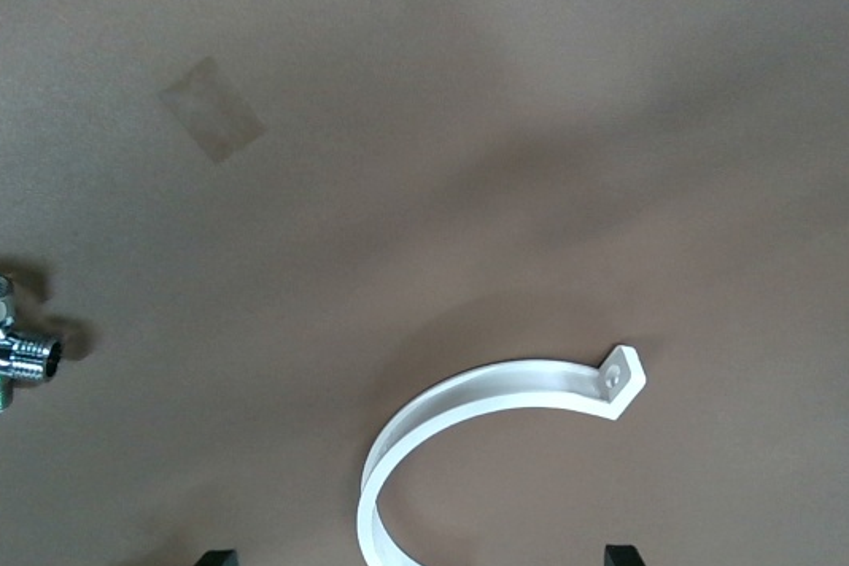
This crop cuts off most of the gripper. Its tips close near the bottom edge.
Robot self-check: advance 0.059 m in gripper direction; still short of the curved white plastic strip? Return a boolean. true
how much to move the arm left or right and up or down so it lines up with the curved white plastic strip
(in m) right 0.072 m, up 0.024 m
